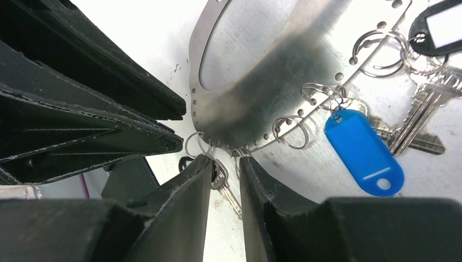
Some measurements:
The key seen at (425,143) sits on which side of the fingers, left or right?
Right.
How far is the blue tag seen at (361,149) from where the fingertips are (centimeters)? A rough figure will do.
8 cm.
